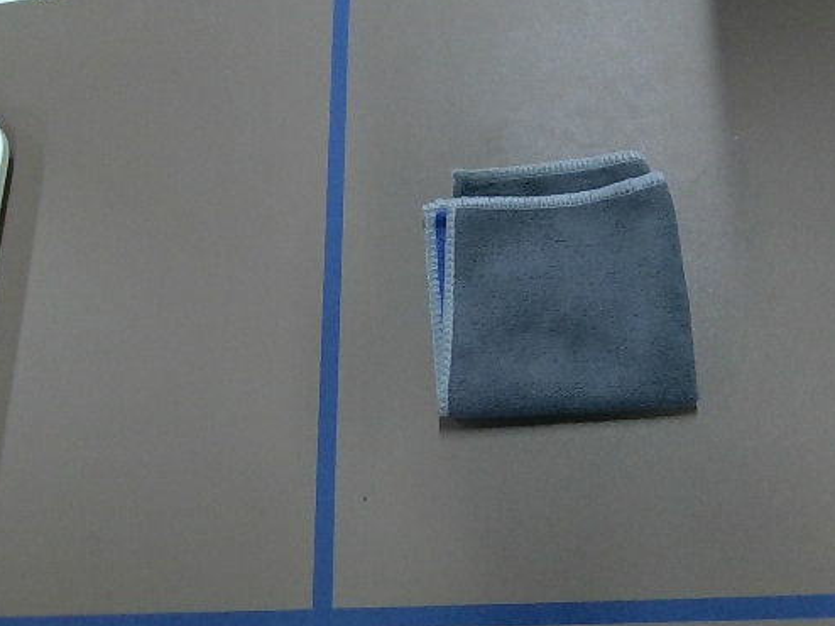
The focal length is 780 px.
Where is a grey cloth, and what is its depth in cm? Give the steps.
Pixel: (558, 295)
Edge pixels: (545, 165), (569, 416)
Span in the image = √((569 − 545)² + (416 − 165)²) = 252 px
Real span ≈ 13.5 cm
Depth = focal length × real span / span in the image = 780 × 13.5 / 252 = 41.8 cm
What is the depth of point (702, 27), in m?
0.432
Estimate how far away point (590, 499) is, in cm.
37.1
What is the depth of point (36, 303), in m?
0.451
